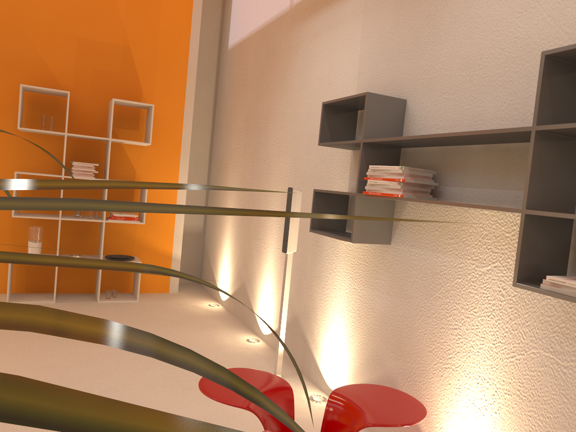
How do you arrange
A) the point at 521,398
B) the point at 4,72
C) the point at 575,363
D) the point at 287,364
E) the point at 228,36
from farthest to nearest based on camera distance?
the point at 228,36, the point at 4,72, the point at 287,364, the point at 521,398, the point at 575,363

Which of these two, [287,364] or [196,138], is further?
[196,138]

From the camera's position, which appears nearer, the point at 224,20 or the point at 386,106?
the point at 386,106

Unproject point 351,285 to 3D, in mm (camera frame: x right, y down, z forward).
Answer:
(391, 425, 3053)

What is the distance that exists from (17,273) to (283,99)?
10.4 feet

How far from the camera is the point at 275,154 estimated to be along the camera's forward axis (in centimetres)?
424

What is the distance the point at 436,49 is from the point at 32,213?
162 inches

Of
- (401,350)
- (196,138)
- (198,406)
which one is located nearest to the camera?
(401,350)

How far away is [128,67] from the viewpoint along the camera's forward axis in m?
5.21

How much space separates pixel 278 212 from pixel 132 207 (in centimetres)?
6

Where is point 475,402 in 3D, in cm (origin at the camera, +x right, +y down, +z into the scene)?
(80, 80, 213)

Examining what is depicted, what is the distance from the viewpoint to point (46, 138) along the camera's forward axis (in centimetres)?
495

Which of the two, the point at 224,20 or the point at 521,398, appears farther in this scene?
the point at 224,20

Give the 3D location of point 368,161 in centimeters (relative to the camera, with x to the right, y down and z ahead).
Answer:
(42, -28, 262)

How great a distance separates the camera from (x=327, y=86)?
3.49 metres

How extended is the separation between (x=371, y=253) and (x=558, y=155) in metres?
1.33

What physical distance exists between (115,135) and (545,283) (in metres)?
4.59

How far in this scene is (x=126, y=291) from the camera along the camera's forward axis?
541 centimetres

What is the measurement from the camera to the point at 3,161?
481 centimetres

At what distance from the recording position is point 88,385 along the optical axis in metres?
3.03

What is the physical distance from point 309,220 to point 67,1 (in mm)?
3413

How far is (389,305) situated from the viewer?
271cm

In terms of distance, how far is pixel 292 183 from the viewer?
12.8 feet
